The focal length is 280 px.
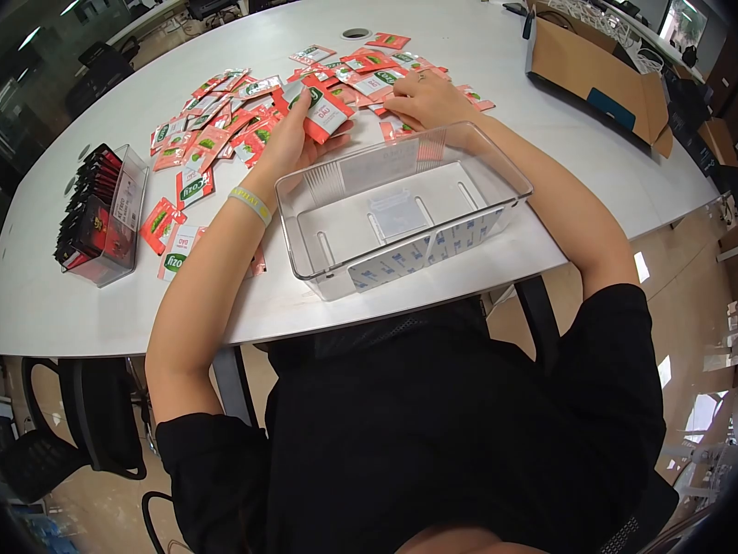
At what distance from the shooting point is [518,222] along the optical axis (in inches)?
11.09

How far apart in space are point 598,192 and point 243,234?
0.450m

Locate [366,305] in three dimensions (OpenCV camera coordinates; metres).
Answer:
(-0.003, 0.027, 0.268)

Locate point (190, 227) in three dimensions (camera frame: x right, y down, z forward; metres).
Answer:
(-0.224, -0.058, 0.301)

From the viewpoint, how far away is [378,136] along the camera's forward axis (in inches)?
12.69

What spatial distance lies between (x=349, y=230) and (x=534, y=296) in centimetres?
33.5

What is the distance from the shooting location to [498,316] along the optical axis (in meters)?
0.963

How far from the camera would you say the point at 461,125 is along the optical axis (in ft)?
0.869

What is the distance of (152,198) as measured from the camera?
0.327m

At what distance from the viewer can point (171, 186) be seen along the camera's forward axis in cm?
32.8

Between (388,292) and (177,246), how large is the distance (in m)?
0.261

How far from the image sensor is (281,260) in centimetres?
28.6

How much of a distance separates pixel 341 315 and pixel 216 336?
12.2 centimetres

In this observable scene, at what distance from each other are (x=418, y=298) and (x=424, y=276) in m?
0.023

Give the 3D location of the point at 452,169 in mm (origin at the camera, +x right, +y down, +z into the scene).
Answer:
(99, -124, 307)

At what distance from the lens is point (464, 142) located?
0.274m

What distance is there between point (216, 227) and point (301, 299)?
0.108 meters

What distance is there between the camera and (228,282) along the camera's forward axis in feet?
0.784
